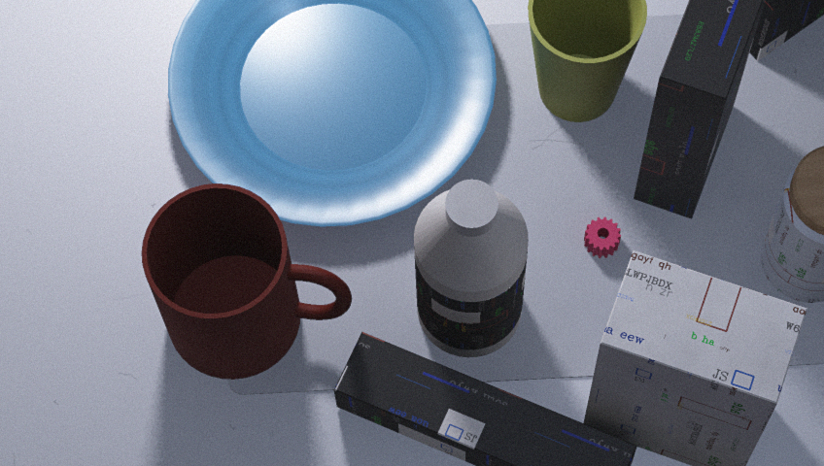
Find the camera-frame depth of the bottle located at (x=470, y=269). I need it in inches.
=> Approximately 44.7in
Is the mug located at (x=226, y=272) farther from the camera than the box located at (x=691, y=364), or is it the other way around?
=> The mug
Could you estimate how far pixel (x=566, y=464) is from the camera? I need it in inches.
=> Approximately 46.8in
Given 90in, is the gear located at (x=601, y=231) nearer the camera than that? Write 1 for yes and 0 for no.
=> 1
